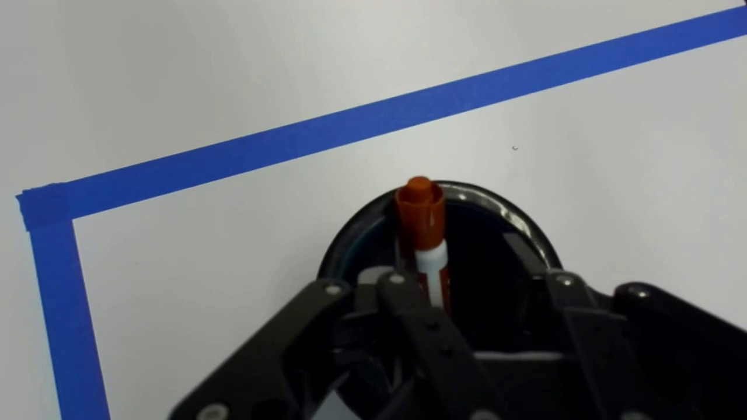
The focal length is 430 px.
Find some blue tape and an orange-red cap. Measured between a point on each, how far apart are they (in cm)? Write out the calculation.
Blue tape: at (79, 381), depth ≈ 23.1 cm
Orange-red cap: at (418, 197), depth ≈ 15.5 cm
Offset across the image ≈ 20.0 cm
Depth offset = 23.1 − 15.5 = 7.6 cm
Total distance = √(offset across the image² + depth offset²) = √(20.0² + 7.6²) = 21.4 cm
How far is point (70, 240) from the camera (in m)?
0.248
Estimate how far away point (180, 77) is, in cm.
27.8
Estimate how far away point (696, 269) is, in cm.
27.6
